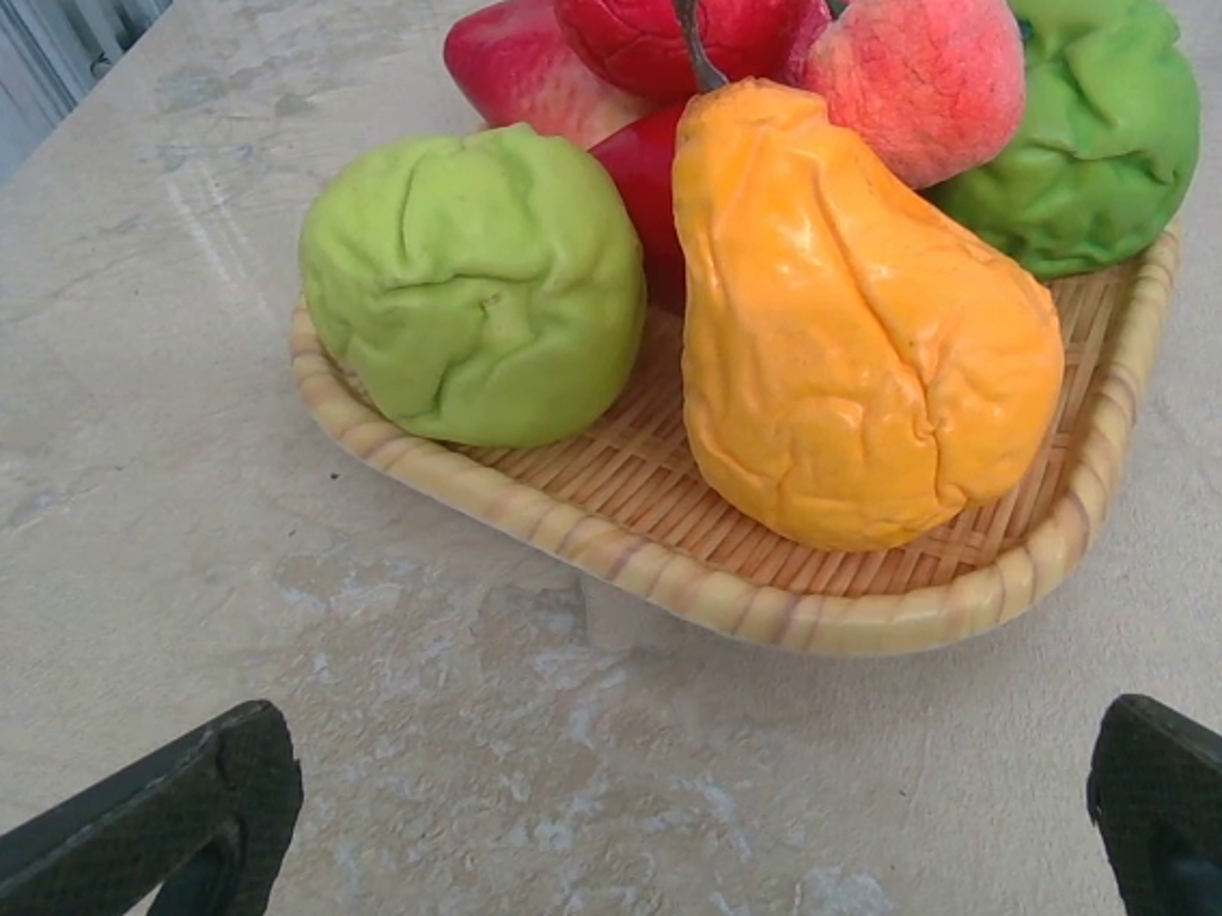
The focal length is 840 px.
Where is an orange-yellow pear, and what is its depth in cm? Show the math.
Position in the image: (852, 326)
Endpoints: (862, 139), (882, 550)
Size in the image = sqrt((882 - 862)**2 + (550 - 139)**2) = 411 px
Physical size ~ 7.0 cm
Distance from the camera = focal length * physical size / size in the image = 840 * 7.0 / 411 = 14.3 cm
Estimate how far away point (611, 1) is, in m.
0.169
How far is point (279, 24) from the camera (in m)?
0.369
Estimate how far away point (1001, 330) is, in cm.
13.6
